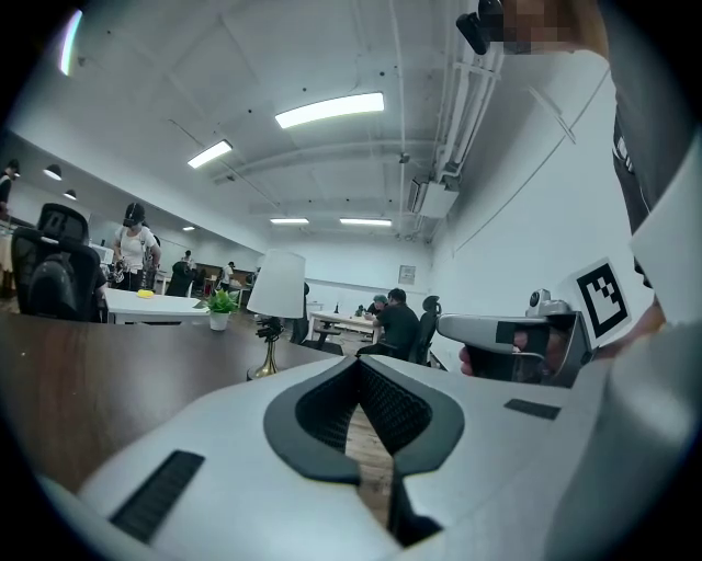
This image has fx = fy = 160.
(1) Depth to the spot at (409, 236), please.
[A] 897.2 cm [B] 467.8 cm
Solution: B
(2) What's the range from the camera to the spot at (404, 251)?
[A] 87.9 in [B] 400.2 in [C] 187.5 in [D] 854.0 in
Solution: C
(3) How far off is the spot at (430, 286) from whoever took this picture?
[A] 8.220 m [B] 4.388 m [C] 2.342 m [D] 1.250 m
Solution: B
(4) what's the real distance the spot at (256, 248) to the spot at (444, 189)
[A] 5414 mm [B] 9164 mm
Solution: A
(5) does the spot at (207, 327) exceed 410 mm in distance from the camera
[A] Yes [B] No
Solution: A
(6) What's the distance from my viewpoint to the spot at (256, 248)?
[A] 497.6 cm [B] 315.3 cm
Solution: A
